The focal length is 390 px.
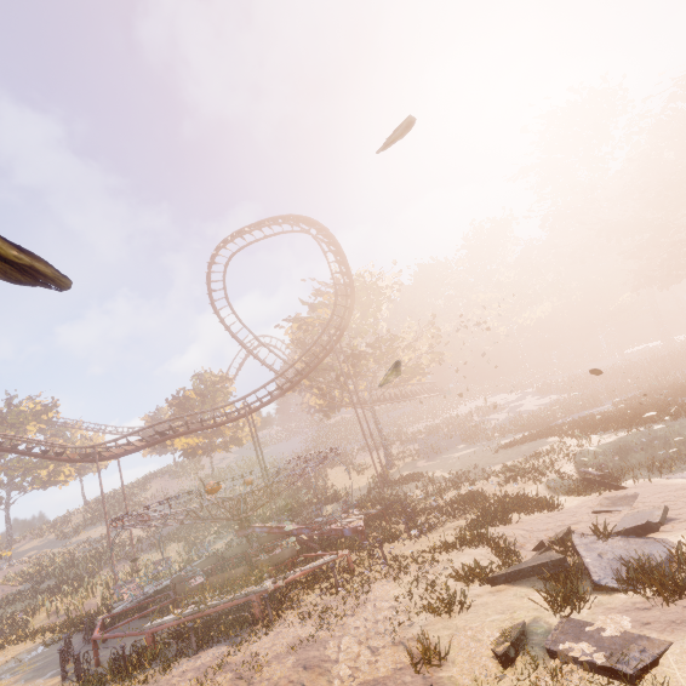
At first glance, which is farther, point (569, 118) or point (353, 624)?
point (569, 118)

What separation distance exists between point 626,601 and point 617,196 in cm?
6552

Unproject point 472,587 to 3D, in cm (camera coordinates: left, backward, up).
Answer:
(-303, -899, -579)

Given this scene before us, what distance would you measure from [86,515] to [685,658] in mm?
70780

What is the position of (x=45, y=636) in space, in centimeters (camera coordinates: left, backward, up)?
(1506, -1853, -1491)

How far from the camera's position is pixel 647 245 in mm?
48451

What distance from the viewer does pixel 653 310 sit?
59.6 metres

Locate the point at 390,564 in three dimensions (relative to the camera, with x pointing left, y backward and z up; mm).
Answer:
(-1441, -11547, -6765)

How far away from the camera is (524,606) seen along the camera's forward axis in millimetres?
7463

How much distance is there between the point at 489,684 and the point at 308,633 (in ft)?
14.4

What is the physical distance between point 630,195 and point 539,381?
27648 mm

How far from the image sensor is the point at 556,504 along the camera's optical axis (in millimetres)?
13119

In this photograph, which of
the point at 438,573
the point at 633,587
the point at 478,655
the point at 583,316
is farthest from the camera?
the point at 583,316

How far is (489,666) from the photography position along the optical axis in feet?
19.5

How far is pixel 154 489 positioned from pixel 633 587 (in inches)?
2722

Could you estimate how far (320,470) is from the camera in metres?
45.9

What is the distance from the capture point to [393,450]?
146ft

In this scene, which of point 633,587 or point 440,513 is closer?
point 633,587

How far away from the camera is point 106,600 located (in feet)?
71.3

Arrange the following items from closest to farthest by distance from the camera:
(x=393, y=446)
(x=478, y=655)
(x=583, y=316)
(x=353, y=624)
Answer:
(x=478, y=655) → (x=353, y=624) → (x=393, y=446) → (x=583, y=316)

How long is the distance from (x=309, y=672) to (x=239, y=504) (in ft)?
34.9

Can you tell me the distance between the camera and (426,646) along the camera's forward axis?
713cm

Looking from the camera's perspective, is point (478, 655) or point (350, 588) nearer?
point (478, 655)
